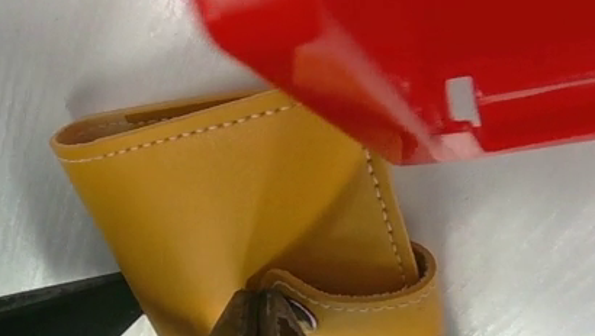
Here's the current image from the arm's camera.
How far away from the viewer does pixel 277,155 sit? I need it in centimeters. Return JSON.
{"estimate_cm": 12.7}
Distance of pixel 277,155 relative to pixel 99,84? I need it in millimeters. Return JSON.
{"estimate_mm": 49}
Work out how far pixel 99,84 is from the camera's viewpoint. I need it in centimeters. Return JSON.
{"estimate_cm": 14.5}
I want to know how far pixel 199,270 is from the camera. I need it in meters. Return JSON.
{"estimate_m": 0.145}
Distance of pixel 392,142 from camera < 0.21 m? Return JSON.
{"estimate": true}
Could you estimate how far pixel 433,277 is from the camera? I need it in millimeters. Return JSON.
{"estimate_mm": 137}
